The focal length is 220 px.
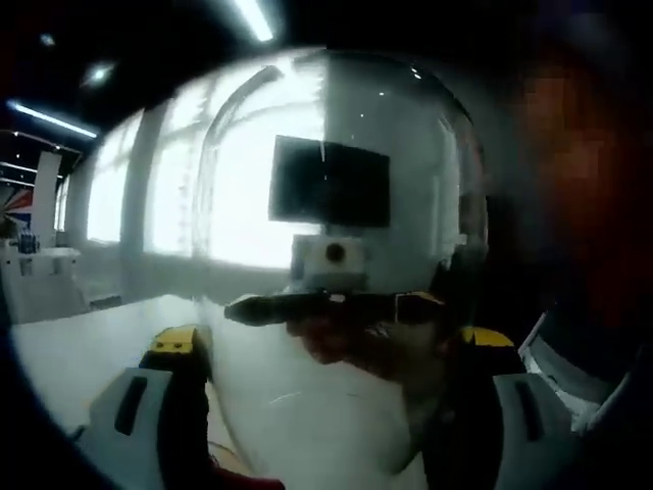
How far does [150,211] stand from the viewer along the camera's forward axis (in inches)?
60.99

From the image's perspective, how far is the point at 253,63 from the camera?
1475 mm

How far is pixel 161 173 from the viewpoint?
61.16 inches

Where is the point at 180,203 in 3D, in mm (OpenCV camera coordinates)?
(-1284, -273, 1504)

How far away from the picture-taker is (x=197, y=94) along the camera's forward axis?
154.6 cm

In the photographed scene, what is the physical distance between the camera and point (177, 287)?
57.81 inches

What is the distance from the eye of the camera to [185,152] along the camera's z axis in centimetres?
152.4

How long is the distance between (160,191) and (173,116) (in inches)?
33.40

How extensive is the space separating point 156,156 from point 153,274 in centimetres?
119.1

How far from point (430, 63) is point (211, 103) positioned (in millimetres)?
1971

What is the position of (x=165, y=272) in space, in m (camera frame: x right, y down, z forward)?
(-1.468, 0.326, 1.491)

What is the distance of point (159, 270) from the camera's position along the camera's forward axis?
150.0 centimetres

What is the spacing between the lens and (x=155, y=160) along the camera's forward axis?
157.6cm

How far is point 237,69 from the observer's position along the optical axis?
1.495 metres

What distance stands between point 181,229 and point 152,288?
0.722 m

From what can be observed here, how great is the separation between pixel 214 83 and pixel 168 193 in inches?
46.65

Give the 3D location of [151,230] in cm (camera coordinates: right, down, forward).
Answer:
(-171.1, -5.1, 153.5)

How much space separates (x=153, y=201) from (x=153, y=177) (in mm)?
269
